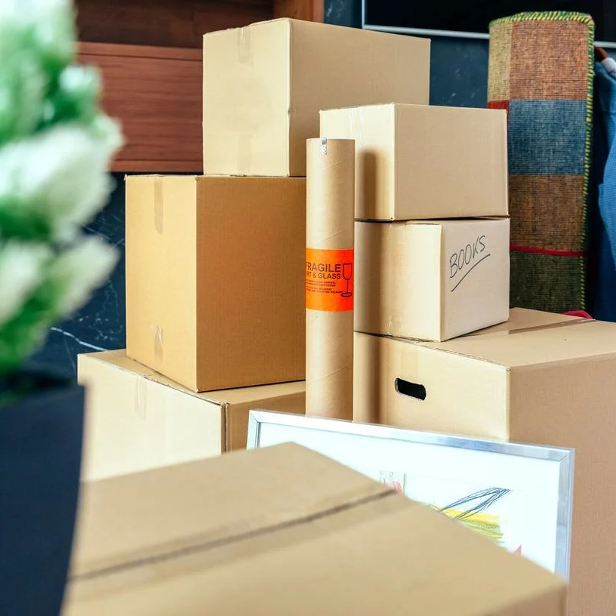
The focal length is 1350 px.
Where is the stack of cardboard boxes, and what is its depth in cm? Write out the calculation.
Location: (232, 248)
Edge pixels: (124, 472), (326, 27)
Apparent size = √((326 - 124)² + (472 - 27)²) = 489 px
True size ≈ 112.0 cm
Depth = focal length · true size / apparent size = 1350 · 112.0 / 489 = 309.2 cm
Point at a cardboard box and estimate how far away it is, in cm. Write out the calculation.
Location: (297, 87)
Edge pixels: (204, 120), (429, 43)
Apparent size = √((429 - 204)² + (120 - 43)²) = 238 px
True size ≈ 56.5 cm
Depth = focal length · true size / apparent size = 1350 · 56.5 / 238 = 320.5 cm
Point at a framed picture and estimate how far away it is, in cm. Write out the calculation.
Location: (451, 478)
Edge pixels: (251, 414), (568, 515)
Apparent size = √((568 - 251)² + (515 - 414)²) = 333 px
True size ≈ 64.6 cm
Depth = focal length · true size / apparent size = 1350 · 64.6 / 333 = 261.9 cm
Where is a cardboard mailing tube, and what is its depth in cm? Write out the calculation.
Location: (328, 278)
Edge pixels: (328, 140), (328, 416)
Apparent size = 416 - 140 = 276 px
True size ≈ 57.5 cm
Depth = focal length · true size / apparent size = 1350 · 57.5 / 276 = 281.2 cm
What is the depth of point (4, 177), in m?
1.45
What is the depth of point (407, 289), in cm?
286.8
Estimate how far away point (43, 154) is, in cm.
144.7
